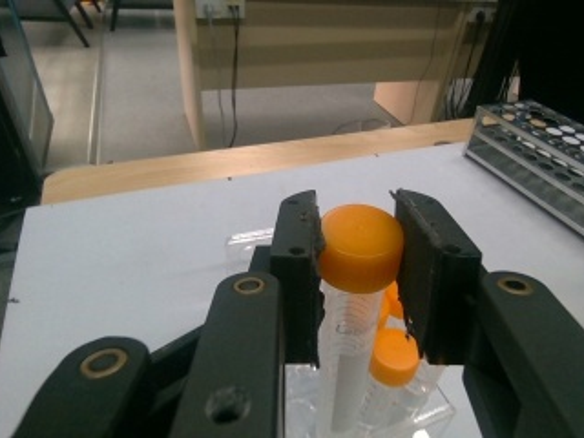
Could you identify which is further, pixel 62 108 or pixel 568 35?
pixel 62 108

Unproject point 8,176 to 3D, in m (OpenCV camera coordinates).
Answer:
(-0.893, -0.135, 1.296)

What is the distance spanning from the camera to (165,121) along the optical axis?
207.1cm

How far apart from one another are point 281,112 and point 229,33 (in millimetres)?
816

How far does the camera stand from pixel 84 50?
286.1cm

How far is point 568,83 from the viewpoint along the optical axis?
47.74 inches

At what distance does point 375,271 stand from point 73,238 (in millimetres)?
351

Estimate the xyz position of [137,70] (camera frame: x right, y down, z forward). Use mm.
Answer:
(-995, -964, 2619)

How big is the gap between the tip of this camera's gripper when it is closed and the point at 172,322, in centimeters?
23.5

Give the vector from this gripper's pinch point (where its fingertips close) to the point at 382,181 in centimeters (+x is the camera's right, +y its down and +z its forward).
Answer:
(9.4, -4.7, 36.7)

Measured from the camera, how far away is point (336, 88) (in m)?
2.578

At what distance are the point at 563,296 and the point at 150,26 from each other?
3846mm

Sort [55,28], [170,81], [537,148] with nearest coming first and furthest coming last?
[537,148] → [170,81] → [55,28]

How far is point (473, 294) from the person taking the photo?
3.08 inches

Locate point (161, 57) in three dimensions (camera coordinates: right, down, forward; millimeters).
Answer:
(-921, -1146, 2860)

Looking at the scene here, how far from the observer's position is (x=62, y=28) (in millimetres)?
3239

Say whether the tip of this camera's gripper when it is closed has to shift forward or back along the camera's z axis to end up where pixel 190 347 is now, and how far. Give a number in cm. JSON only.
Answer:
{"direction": "back", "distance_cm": 3.8}

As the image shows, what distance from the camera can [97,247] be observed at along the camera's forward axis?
1.195ft

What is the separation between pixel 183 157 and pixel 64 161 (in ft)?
4.716

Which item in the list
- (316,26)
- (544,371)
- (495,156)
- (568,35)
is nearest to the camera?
(544,371)

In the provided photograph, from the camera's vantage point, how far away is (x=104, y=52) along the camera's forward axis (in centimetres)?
287.2

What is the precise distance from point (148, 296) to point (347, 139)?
15.20 inches

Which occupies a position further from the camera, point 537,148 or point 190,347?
point 537,148

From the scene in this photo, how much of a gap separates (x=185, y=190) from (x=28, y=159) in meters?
1.156

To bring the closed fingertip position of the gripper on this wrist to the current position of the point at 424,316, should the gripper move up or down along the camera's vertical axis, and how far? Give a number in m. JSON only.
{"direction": "down", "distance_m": 0.019}

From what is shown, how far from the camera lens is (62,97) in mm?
2220
